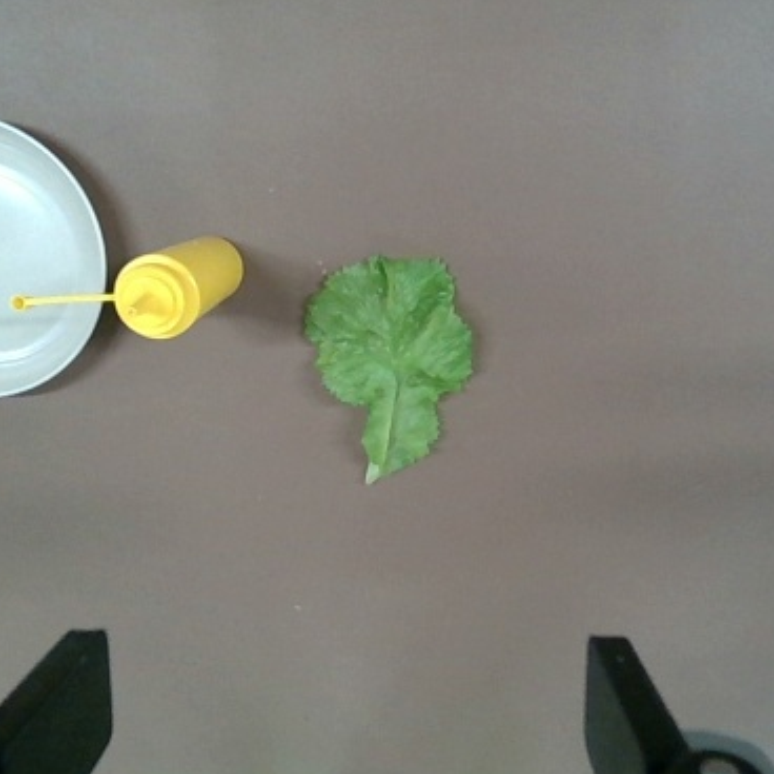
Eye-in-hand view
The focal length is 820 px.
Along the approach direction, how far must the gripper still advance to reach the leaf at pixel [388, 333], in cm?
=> Around 42 centimeters forward.
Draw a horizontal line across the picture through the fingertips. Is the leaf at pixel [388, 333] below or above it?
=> In the picture, the leaf at pixel [388, 333] is above the fingertips.
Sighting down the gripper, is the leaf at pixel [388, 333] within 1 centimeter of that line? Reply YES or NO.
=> NO
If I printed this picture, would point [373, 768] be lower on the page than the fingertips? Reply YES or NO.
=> YES.
